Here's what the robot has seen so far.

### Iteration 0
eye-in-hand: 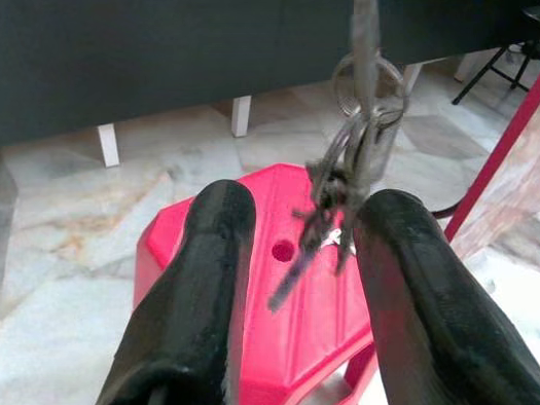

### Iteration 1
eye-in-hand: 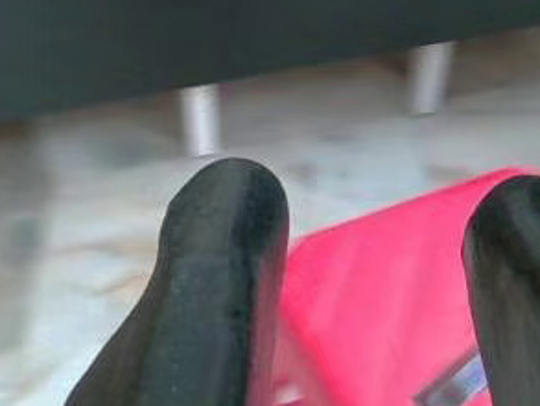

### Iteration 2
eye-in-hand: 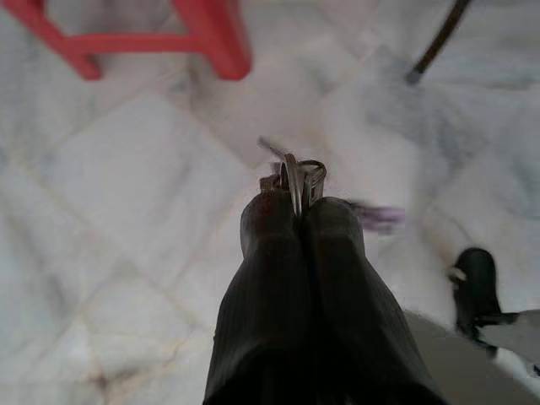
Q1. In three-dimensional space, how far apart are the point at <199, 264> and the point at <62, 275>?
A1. Approx. 29.0 centimeters.

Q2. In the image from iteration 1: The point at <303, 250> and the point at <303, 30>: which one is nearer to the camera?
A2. The point at <303, 250>.

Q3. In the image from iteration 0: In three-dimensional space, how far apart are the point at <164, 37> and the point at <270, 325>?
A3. Approx. 70.2 centimeters.

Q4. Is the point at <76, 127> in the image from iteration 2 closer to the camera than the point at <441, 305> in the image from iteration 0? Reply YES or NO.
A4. NO.

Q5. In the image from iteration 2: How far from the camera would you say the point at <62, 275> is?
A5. Approx. 70.0 centimeters.

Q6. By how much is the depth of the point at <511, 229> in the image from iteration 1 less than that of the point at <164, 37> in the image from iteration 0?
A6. 80.9 centimeters.

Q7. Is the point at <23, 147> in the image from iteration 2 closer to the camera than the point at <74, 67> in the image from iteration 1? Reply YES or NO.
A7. YES.

